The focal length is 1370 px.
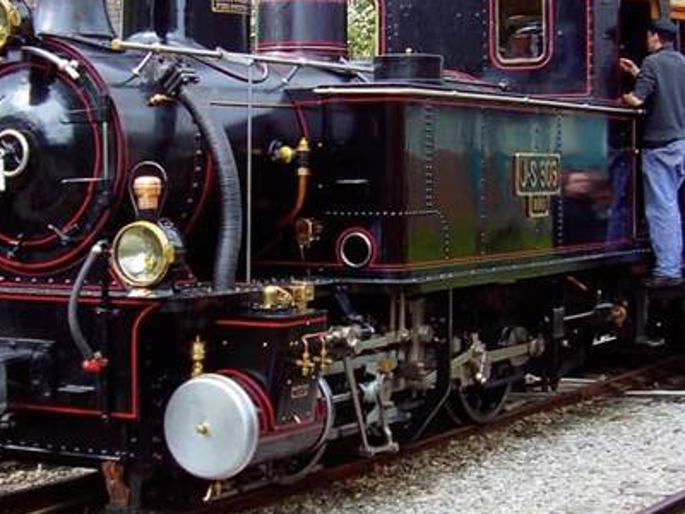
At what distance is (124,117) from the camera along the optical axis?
6355 mm

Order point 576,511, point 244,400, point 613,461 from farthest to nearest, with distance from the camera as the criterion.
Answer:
point 613,461
point 576,511
point 244,400

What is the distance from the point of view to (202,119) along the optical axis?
21.8 ft

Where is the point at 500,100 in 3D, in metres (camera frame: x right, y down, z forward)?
(0.96, -0.95, 8.32)

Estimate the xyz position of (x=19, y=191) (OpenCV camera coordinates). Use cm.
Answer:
(-159, -32, 667)

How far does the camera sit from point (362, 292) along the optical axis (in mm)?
7590

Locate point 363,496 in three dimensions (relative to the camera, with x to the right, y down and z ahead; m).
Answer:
(0.12, 1.32, 7.66)

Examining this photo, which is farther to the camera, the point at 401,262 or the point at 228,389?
the point at 401,262

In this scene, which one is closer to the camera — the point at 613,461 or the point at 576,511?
the point at 576,511

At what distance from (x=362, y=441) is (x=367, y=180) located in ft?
4.78

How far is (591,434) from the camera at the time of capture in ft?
31.0

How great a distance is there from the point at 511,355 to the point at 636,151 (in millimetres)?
2286

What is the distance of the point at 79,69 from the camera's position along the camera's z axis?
641 cm

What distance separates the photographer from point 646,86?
1023cm

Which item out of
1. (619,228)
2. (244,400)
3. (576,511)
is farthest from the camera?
(619,228)

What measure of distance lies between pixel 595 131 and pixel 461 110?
6.97 ft

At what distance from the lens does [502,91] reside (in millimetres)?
9222

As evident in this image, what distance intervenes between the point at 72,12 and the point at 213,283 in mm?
1559

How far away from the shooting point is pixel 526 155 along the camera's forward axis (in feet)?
28.9

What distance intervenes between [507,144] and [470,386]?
65.5 inches

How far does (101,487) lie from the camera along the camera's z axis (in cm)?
751

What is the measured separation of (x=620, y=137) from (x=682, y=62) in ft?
2.47
